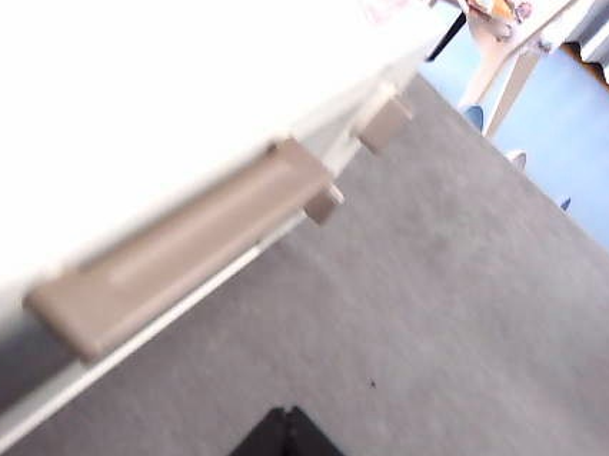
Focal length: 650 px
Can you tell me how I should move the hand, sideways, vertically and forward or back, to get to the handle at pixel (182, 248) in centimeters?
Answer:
left 3.6 / up 1.0 / forward 10.7
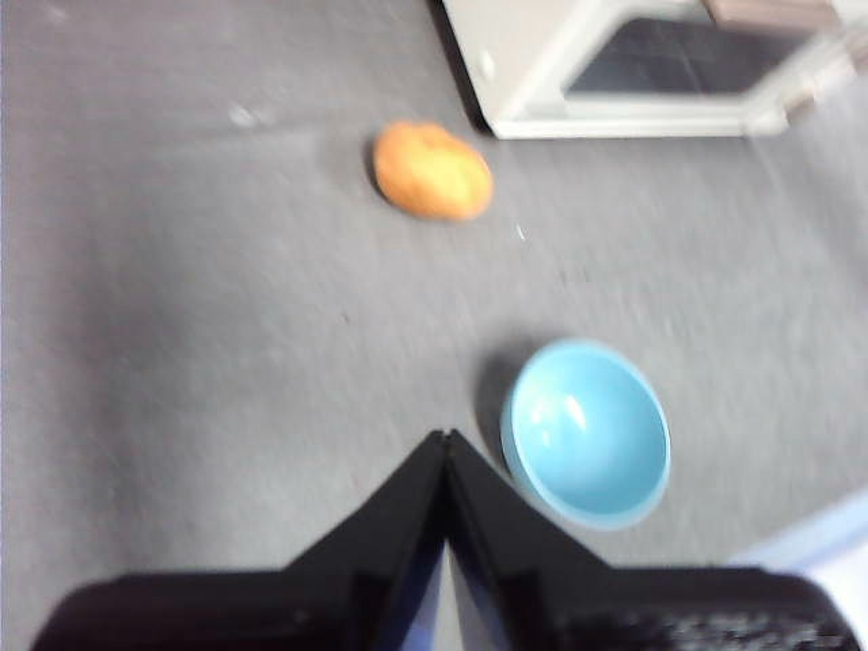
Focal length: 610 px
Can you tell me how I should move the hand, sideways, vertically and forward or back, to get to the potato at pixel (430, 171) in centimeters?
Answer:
left 1.1 / up 2.1 / forward 34.7
